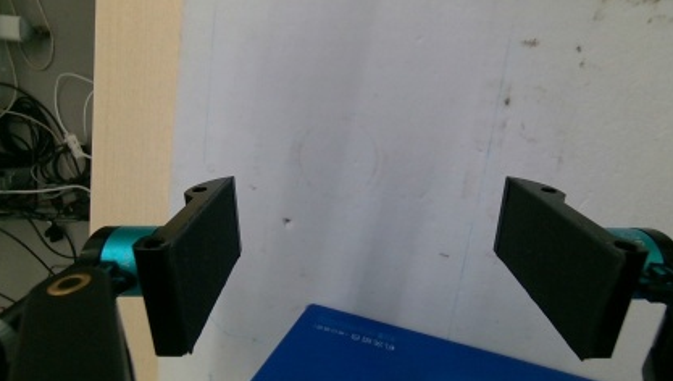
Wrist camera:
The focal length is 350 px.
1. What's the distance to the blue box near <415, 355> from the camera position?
19.4 centimeters
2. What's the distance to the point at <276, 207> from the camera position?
23.3 centimeters
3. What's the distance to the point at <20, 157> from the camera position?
111.6 centimeters
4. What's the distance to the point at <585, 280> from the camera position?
7.3 centimeters
